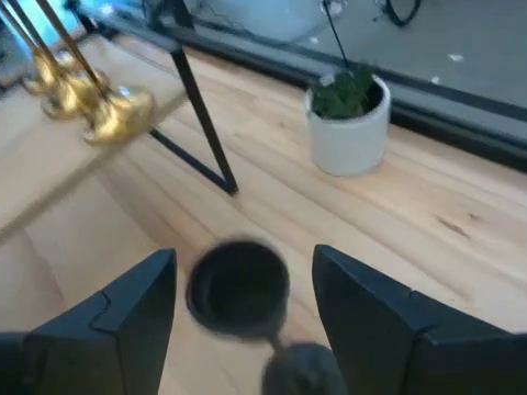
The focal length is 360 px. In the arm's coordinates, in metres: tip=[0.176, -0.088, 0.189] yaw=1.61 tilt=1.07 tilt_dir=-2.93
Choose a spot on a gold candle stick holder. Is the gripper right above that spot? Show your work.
Gold candle stick holder: pixel (119, 114)
Spot straight below the gripper: (312, 391)
Offset right in the picture ≈ -0.104 m
Offset up in the picture ≈ 0.167 m
Picture right, in the arm's axes = (cos(yaw), sin(yaw)) = (cos(1.61), sin(1.61)) = (-0.039, 0.999)
Picture up, in the arm's axes = (-sin(yaw), cos(yaw)) = (-0.999, -0.039)
Move = offset right × picture right + offset up × picture up = -0.104 × (-0.039, 0.999) + 0.167 × (-0.999, -0.039) = (-0.163, -0.110) m
Target = tip + move = (0.176, -0.088) + (-0.163, -0.110) = (0.013, -0.198) m
Length of the move = √((-0.163)² + (-0.110)²) = 0.197 m
Lined up (within 0.02 m)? 0.197 ≥ 0.02, so no
